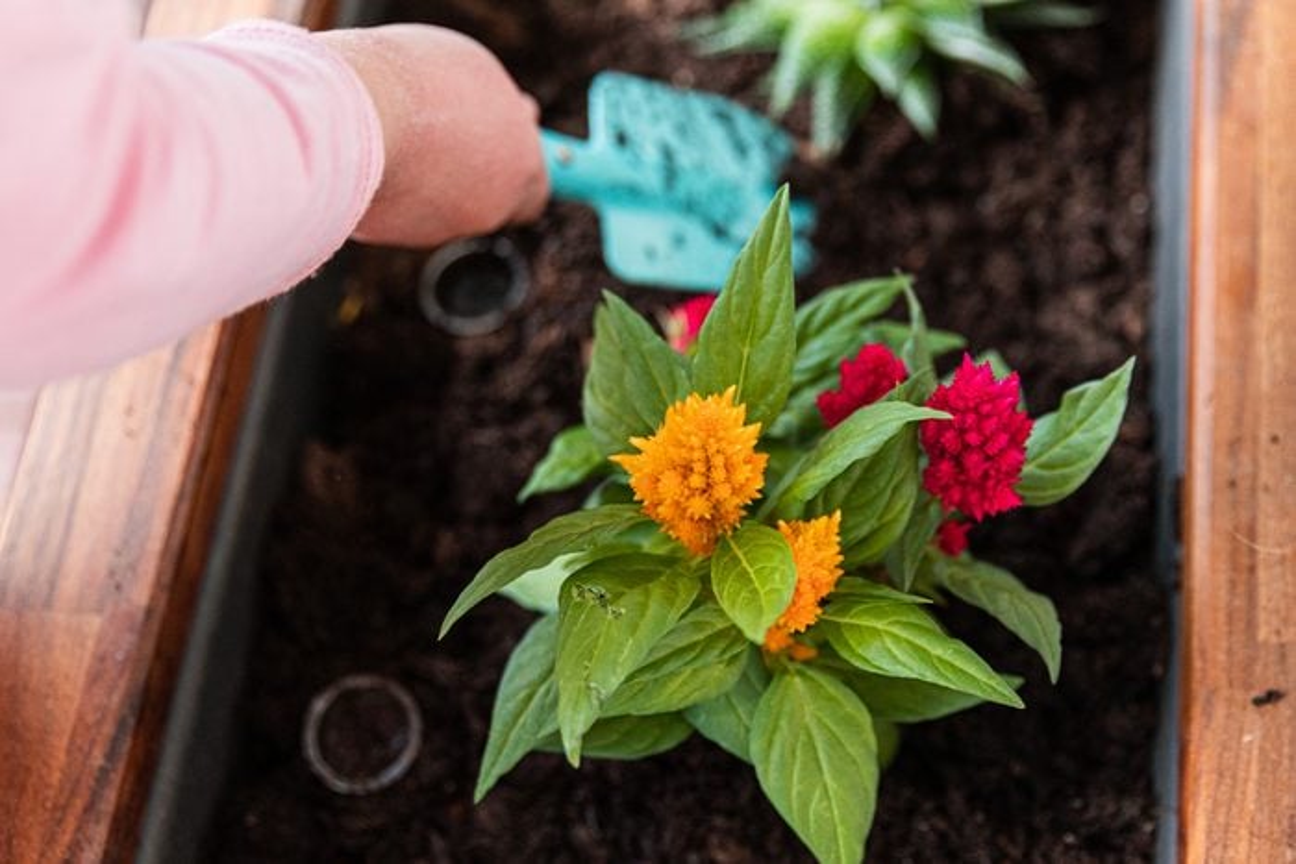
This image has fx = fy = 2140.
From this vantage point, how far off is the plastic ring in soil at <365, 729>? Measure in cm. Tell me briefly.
Looks like 85.8 centimetres.

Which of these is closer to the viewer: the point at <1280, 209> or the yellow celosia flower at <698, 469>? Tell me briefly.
The closer one is the yellow celosia flower at <698, 469>.

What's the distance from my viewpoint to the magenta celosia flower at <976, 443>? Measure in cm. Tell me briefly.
66.4 centimetres, roughly.

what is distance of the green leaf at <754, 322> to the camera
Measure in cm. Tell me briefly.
Its depth is about 68.4 centimetres.

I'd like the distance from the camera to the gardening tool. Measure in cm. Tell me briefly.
About 90.8 centimetres from the camera.

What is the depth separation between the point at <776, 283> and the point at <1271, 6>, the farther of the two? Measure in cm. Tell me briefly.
15.3 centimetres, approximately.

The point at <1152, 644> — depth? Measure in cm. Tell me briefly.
79.4 centimetres or so.

